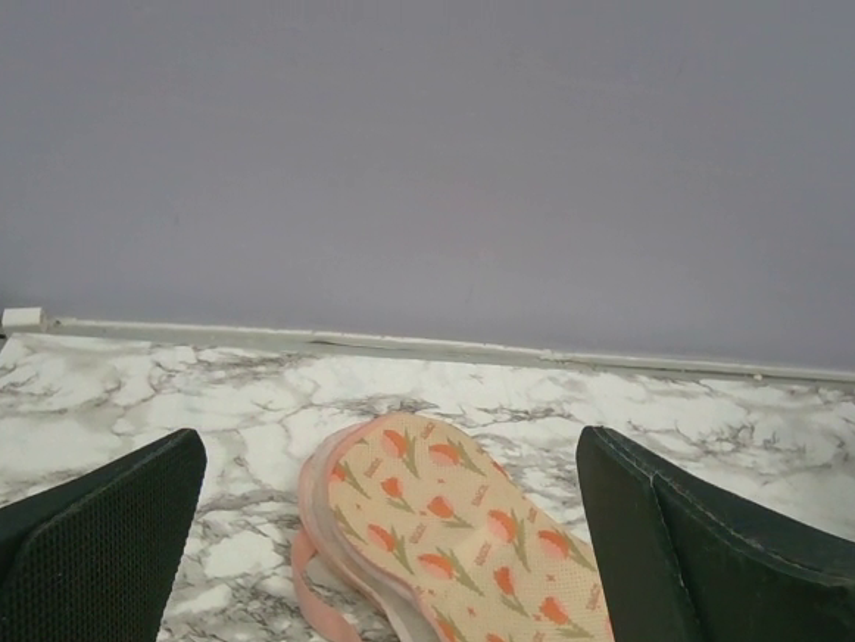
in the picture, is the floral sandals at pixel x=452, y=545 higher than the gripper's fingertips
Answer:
Nope.
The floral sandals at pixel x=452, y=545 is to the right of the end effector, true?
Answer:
Yep.
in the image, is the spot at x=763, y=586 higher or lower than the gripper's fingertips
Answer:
Lower.
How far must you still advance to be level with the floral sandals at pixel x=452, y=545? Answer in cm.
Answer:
Roughly 12.5 cm.
